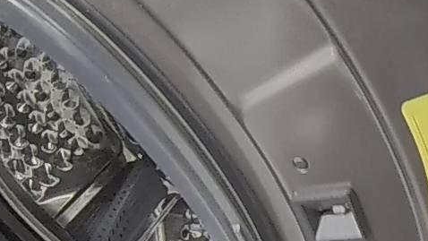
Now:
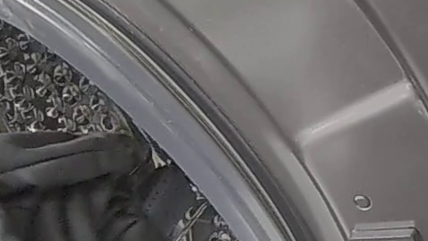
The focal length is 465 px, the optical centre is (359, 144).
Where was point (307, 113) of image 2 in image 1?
[246, 80]
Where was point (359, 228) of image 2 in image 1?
[300, 191]
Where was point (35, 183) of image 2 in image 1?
moved
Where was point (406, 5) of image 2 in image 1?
out of view
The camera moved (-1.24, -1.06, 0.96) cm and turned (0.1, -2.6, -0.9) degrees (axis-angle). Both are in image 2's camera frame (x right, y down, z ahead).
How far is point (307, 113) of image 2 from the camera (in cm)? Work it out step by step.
In image 1: (246, 80)
Lens distortion: small
Without the rotation = (246, 80) rotated by (-0.1, 2.6, 0.9) degrees = (269, 80)
Shift in x = 269 − 307 = -38 px
Pixels from centre = 269 − 359 = -90 px
Depth = (focal length × move right − pixels from centre × move ahead) / shift = (465 × (-1.24) − (-90) × 0.96) / (-38) = (-576.6 − (-86.4)) / (-38) = -490.2 / (-38) = 12.9 cm
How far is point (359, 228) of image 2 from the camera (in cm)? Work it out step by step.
In image 1: (300, 191)
Lens distortion: small
Without the rotation = (300, 191) rotated by (-0.1, 2.6, 0.9) degrees = (321, 191)
Shift in x = 321 − 359 = -38 px
Pixels from centre = 321 − 359 = -38 px
Depth = (focal length × move right − pixels from centre × move ahead) / shift = (465 × (-1.24) − (-38) × 0.96) / (-38) = (-576.6 − (-36.48)) / (-38) = -540.12 / (-38) = 14.2 cm
